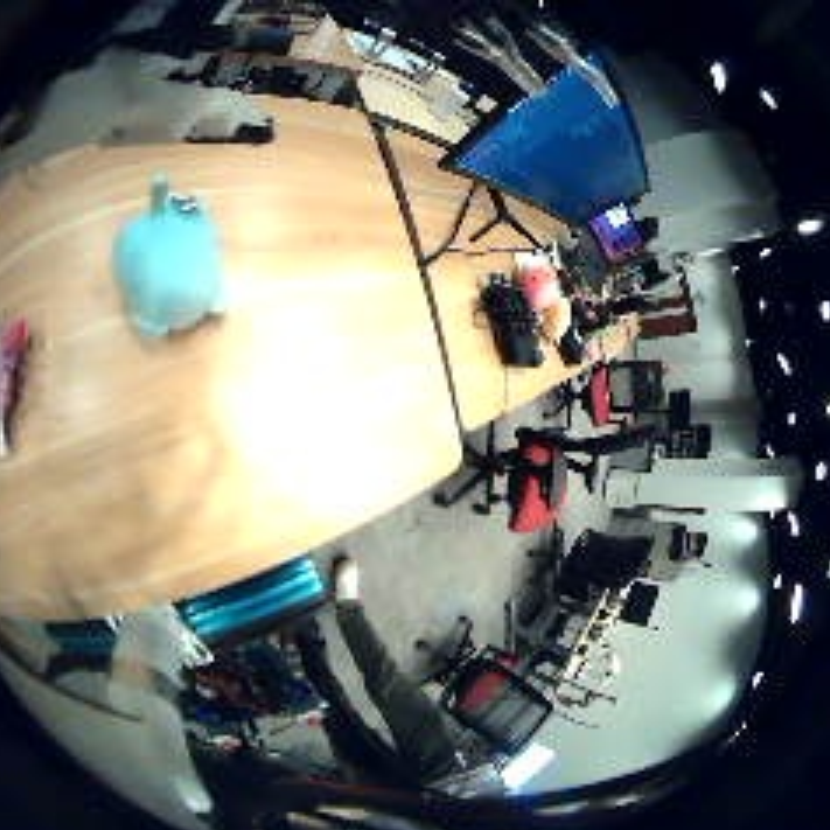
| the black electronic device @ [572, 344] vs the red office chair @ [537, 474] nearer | The black electronic device. |
